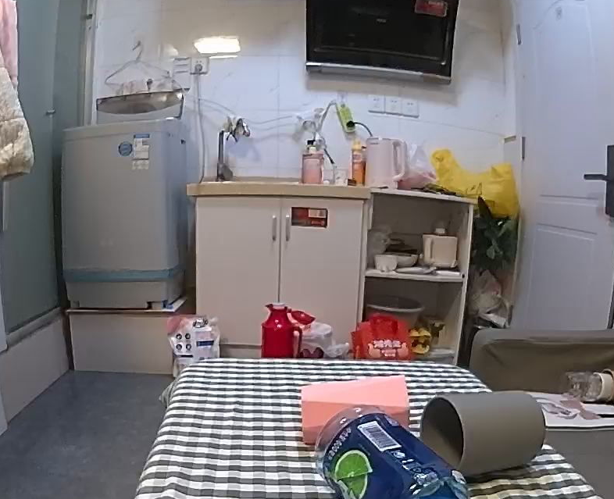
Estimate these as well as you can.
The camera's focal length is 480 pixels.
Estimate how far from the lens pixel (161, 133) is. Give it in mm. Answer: 1854 mm
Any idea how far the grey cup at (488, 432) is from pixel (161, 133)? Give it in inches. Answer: 70.1 in
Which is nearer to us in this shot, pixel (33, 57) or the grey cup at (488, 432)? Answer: the grey cup at (488, 432)
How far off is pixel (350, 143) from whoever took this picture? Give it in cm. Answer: 238.3 cm
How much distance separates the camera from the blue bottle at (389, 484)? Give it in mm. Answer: 266 mm
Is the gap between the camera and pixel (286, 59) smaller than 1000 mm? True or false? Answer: false
